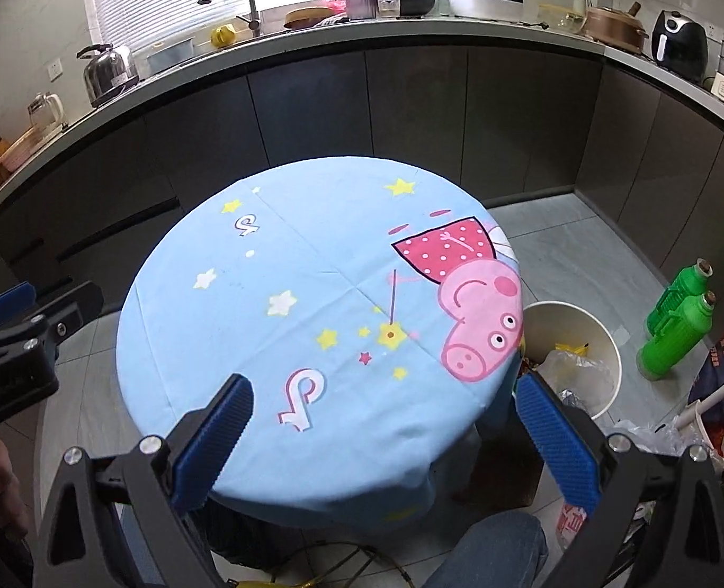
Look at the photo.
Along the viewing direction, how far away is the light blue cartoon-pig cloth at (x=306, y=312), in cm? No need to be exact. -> 36 cm
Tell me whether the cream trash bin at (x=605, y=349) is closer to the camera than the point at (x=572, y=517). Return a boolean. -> true
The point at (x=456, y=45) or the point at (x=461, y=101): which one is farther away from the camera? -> the point at (x=461, y=101)
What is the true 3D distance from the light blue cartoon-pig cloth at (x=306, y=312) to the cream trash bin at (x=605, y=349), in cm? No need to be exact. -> 43 cm
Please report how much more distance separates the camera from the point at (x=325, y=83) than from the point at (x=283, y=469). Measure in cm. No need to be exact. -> 54 cm
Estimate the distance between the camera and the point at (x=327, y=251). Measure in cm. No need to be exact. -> 42 cm
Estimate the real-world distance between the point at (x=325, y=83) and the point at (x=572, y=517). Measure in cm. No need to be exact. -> 131 cm
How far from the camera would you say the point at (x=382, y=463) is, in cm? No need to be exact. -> 25 cm
